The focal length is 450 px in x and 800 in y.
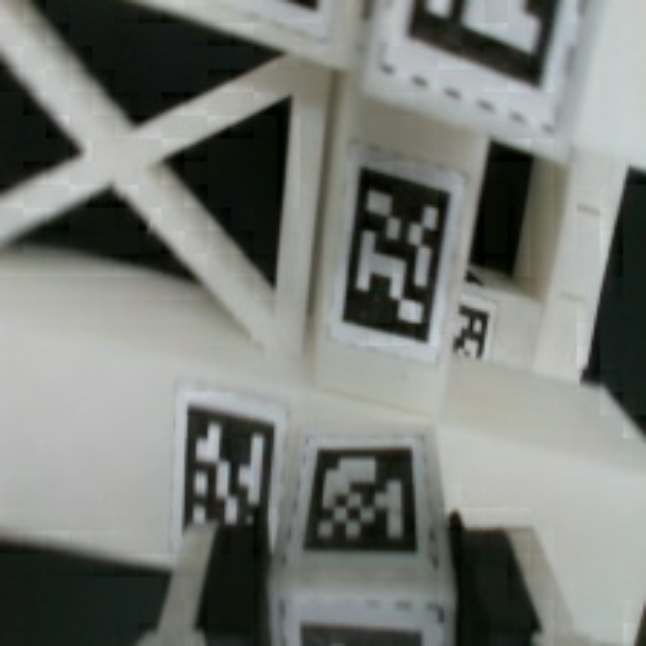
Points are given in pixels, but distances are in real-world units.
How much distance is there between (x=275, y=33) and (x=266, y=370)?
4.1 cm

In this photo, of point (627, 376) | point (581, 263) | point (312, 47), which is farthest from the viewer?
point (627, 376)

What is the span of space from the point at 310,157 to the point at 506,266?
0.134m

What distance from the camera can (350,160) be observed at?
9.4 centimetres

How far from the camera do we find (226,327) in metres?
0.111

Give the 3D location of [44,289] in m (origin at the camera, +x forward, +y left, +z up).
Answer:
(0.102, 0.063, 0.004)

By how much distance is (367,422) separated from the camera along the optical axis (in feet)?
0.342

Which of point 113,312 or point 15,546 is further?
point 15,546

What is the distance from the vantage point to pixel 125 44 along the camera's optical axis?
183 millimetres

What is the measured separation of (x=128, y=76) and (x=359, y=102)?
0.430 feet

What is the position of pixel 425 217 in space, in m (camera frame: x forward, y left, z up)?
(0.096, -0.021, 0.012)

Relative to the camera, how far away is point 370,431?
104mm

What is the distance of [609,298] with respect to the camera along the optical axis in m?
0.208

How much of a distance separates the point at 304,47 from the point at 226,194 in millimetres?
112

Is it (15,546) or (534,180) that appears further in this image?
(15,546)

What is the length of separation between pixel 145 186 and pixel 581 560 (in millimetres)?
118

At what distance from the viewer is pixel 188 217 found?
106mm

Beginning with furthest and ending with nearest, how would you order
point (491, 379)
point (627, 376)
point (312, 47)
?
point (627, 376) > point (491, 379) > point (312, 47)

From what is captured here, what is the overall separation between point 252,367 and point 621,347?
18.8 centimetres

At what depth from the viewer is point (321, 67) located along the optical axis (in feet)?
0.319

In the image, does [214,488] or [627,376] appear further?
[627,376]

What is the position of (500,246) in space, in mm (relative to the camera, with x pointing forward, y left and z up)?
(203, -77, 18)

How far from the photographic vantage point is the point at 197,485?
10.6 centimetres
